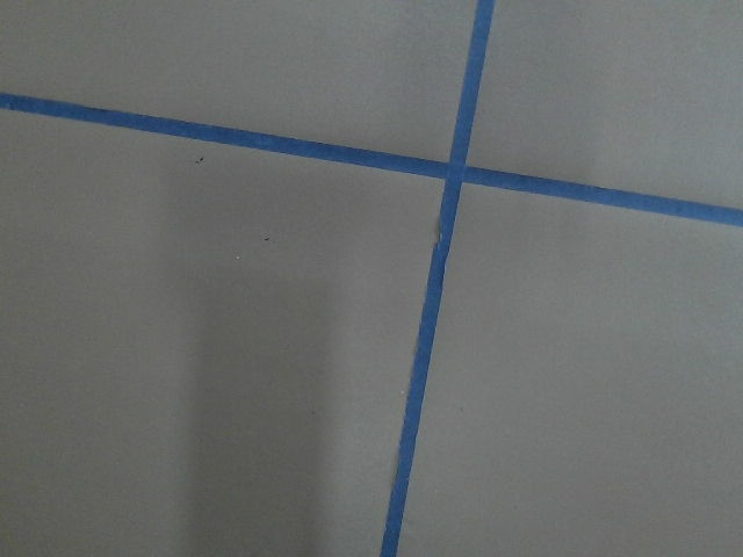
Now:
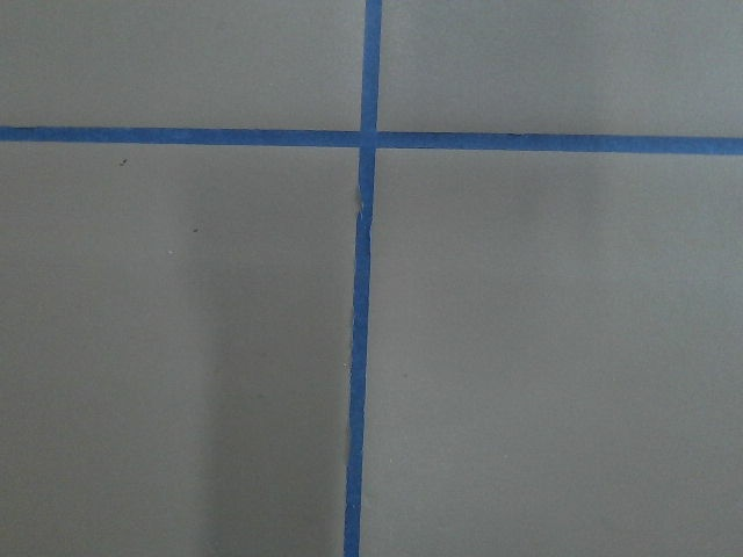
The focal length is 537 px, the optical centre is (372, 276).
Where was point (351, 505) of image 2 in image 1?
[390, 531]
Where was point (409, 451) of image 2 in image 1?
[454, 484]
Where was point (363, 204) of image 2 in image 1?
[442, 236]
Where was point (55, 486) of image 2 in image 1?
[82, 483]
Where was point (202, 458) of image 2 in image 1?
[244, 470]
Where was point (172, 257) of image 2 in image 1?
[239, 263]
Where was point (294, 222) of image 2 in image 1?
[370, 244]
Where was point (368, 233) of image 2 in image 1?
[443, 265]
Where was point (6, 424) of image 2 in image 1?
[37, 414]
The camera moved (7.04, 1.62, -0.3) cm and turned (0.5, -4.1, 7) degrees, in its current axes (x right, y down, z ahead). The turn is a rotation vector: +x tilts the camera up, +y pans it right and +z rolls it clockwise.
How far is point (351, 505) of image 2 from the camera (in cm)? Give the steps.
Match in image 1: (390, 531)
Lens distortion: small
Corrected for the turn = (390, 531) rotated by (-0.5, 4.1, -7) degrees = (460, 532)
Shift in x = 460 − 351 = 109 px
Pixels from centre = 460 − 372 = 88 px
Depth = (focal length × move right − pixels from centre × move ahead) / shift = (537 × 7.04 − 88 × (-0.3)) / 109 = (3780.48 − (-26.4)) / 109 = 3806.88 / 109 = 34.9 cm
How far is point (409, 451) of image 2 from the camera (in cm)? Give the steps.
Match in image 1: (454, 484)
Lens distortion: small
Corrected for the turn = (454, 484) rotated by (-0.5, 4.1, -7) degrees = (520, 478)
Shift in x = 520 − 409 = 111 px
Pixels from centre = 520 − 372 = 148 px
Depth = (focal length × move right − pixels from centre × move ahead) / shift = (537 × 7.04 − 148 × (-0.3)) / 111 = (3780.48 − (-44.4)) / 111 = 3824.88 / 111 = 34.5 cm
